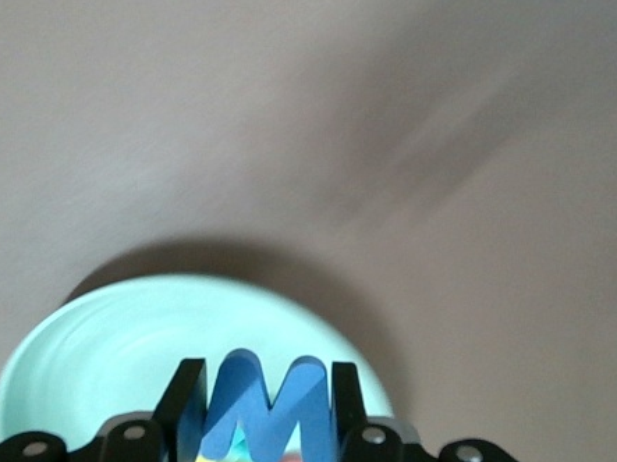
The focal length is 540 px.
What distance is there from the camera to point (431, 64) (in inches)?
8.85

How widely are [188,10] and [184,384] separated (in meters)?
0.15

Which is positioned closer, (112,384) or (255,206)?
(255,206)

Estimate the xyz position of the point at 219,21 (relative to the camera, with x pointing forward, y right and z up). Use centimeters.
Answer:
(22.0, -3.7, 8.8)

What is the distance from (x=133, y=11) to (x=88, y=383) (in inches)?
7.35

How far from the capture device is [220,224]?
0.832ft

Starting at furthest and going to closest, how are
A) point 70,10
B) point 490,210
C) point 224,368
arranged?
point 490,210 → point 70,10 → point 224,368

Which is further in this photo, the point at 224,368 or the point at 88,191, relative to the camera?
the point at 88,191

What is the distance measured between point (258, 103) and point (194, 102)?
0.092ft

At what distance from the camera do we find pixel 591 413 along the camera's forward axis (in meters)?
0.29

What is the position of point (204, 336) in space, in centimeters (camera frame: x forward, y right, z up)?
(27.0, -5.2, -5.2)

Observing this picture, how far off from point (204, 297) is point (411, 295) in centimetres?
9.9

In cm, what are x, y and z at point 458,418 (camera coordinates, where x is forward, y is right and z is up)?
(29.0, 7.9, -9.9)

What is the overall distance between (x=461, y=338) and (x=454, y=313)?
0.01m

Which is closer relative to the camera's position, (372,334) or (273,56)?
(273,56)

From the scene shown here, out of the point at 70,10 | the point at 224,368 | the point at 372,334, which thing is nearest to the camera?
the point at 224,368

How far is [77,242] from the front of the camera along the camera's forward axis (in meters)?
0.26

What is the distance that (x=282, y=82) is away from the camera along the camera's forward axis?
22.9cm

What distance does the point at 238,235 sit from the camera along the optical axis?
0.837ft

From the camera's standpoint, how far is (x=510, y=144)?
0.24 meters

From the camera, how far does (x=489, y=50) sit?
222 millimetres

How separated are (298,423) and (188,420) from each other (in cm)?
3.0

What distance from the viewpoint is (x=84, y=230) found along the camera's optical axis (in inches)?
10.10
